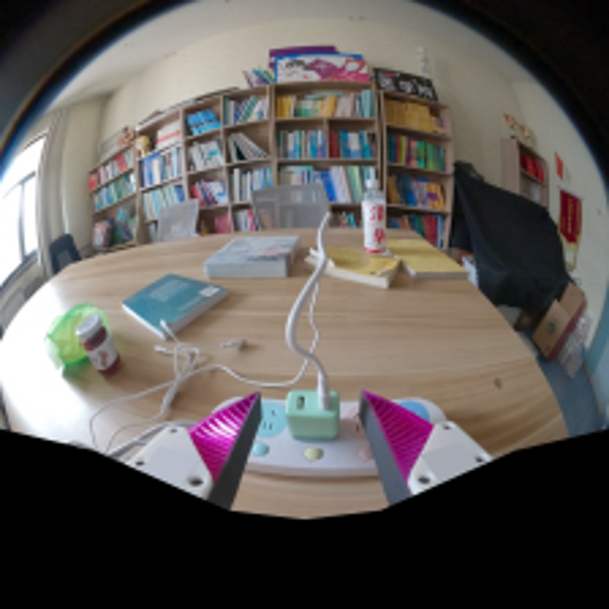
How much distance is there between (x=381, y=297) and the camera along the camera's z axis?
0.449 meters

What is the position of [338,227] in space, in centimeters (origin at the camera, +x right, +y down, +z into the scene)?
(26.5, -61.1, 180.9)

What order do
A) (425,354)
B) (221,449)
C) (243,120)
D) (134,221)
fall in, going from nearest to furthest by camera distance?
(221,449), (425,354), (243,120), (134,221)

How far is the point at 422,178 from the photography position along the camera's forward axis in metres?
1.604

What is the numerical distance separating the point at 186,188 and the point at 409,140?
192.6 cm

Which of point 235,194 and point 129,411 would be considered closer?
point 129,411

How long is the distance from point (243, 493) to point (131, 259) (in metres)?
1.053

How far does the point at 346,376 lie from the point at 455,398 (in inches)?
5.79

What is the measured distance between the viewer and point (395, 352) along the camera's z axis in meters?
0.319

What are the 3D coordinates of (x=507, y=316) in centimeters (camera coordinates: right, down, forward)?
(151.2, 9.5, 127.9)

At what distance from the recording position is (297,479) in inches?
6.87

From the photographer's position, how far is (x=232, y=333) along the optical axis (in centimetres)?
37.6

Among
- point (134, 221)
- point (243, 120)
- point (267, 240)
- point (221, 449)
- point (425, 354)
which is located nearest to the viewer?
point (221, 449)

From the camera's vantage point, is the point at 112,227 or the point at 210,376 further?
the point at 112,227

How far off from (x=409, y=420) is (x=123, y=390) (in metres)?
0.362

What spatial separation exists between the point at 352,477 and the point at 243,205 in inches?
79.53

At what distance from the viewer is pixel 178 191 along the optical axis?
1.751 m

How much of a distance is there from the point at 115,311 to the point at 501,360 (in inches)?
32.01

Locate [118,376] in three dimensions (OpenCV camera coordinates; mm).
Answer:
(-300, 116, 277)

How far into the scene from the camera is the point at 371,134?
1.462 meters

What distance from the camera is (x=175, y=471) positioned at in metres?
0.062

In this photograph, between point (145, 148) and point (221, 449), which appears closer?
point (221, 449)

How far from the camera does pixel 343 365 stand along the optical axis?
30.5cm
